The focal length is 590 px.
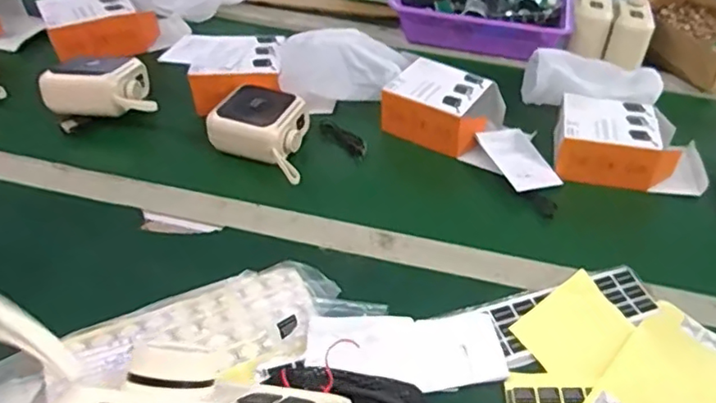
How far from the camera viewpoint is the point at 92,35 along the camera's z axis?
87.0 cm

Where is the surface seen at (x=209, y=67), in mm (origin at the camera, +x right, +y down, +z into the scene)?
(-181, -168, 758)

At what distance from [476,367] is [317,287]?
0.522 ft

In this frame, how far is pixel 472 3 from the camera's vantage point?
2.830ft

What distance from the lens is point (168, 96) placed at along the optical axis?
77.2 centimetres

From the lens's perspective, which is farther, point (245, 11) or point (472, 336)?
point (245, 11)

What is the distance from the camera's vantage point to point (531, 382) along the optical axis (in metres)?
0.47

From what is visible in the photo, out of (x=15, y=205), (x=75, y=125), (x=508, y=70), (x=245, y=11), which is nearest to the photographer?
(x=15, y=205)

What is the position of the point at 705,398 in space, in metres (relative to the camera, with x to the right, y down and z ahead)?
(0.283, 0.161, 0.449)

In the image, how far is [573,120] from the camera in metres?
0.66

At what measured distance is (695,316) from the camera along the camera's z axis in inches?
20.31

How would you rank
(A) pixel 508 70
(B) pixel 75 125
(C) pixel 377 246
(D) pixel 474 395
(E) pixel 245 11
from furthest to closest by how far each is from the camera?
(E) pixel 245 11 > (A) pixel 508 70 > (B) pixel 75 125 > (C) pixel 377 246 > (D) pixel 474 395

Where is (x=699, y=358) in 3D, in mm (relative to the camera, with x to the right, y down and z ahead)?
(297, 137, 479)

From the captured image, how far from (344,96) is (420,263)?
30.0 centimetres

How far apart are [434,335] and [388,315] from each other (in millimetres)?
43

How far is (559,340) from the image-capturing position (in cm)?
49.7

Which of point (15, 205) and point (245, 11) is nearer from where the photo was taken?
point (15, 205)

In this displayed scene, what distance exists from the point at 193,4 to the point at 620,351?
0.83m

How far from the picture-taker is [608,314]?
509mm

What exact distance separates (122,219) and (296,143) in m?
0.20

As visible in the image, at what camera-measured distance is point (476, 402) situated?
1.511ft

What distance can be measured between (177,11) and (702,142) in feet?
2.71

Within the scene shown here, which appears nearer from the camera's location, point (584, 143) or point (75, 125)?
point (584, 143)
